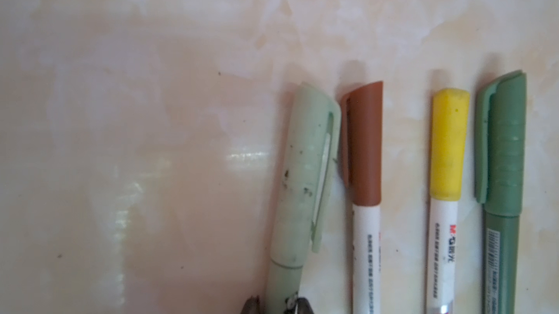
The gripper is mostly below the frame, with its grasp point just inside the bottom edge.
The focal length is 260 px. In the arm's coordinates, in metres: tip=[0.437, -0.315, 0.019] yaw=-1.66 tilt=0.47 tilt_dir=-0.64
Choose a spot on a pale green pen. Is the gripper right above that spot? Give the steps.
Pale green pen: pixel (299, 194)
Spot straight below the gripper: (274, 311)
Gap right in the picture ≈ 0.006 m
Gap up in the picture ≈ 0.041 m
Picture right, in the arm's axes = (cos(yaw), sin(yaw)) = (cos(-1.66), sin(-1.66)) = (-0.089, -0.996)
Picture up, in the arm's axes = (-sin(yaw), cos(yaw)) = (0.996, -0.089)
Move = gap right × picture right + gap up × picture up = 0.006 × (-0.089, -0.996) + 0.041 × (0.996, -0.089) = (0.040, -0.010) m
Goal = tip + move = (0.437, -0.315) + (0.040, -0.010) = (0.477, -0.325) m
Distance to move = √(0.040² + (-0.010)²) = 0.041 m
Lined up (within 0.02 m)? 0.041 ≥ 0.02, so no
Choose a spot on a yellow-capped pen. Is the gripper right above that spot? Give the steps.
Yellow-capped pen: pixel (441, 239)
Spot straight below the gripper: (274, 311)
Gap right in the picture ≈ 0.072 m
Gap up in the picture ≈ 0.019 m
Picture right, in the arm's axes = (cos(yaw), sin(yaw)) = (cos(-1.66), sin(-1.66)) = (-0.089, -0.996)
Picture up, in the arm's axes = (-sin(yaw), cos(yaw)) = (0.996, -0.089)
Move = gap right × picture right + gap up × picture up = 0.072 × (-0.089, -0.996) + 0.019 × (0.996, -0.089) = (0.013, -0.073) m
Goal = tip + move = (0.437, -0.315) + (0.013, -0.073) = (0.450, -0.388) m
Distance to move = √(0.013² + (-0.073)²) = 0.074 m
Lined up (within 0.02 m)? 0.074 ≥ 0.02, so no
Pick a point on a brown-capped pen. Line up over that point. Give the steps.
Brown-capped pen: pixel (366, 239)
Spot straight below the gripper: (274, 311)
Gap right in the picture ≈ 0.034 m
Gap up in the picture ≈ 0.023 m
Picture right, in the arm's axes = (cos(yaw), sin(yaw)) = (cos(-1.66), sin(-1.66)) = (-0.089, -0.996)
Picture up, in the arm's axes = (-sin(yaw), cos(yaw)) = (0.996, -0.089)
Move = gap right × picture right + gap up × picture up = 0.034 × (-0.089, -0.996) + 0.023 × (0.996, -0.089) = (0.020, -0.036) m
Goal = tip + move = (0.437, -0.315) + (0.020, -0.036) = (0.457, -0.351) m
Distance to move = √(0.020² + (-0.036)²) = 0.041 m
Lined up already (within 0.02 m)? 0.041 ≥ 0.02, so no
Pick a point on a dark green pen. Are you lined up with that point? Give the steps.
Dark green pen: pixel (499, 256)
Spot straight below the gripper: (274, 311)
Gap right in the picture ≈ 0.105 m
Gap up in the picture ≈ 0.008 m
Picture right, in the arm's axes = (cos(yaw), sin(yaw)) = (cos(-1.66), sin(-1.66)) = (-0.089, -0.996)
Picture up, in the arm's axes = (-sin(yaw), cos(yaw)) = (0.996, -0.089)
Move = gap right × picture right + gap up × picture up = 0.105 × (-0.089, -0.996) + 0.008 × (0.996, -0.089) = (-0.001, -0.105) m
Goal = tip + move = (0.437, -0.315) + (-0.001, -0.105) = (0.436, -0.420) m
Distance to move = √((-0.001)² + (-0.105)²) = 0.105 m
Lined up (within 0.02 m)? 0.105 ≥ 0.02, so no
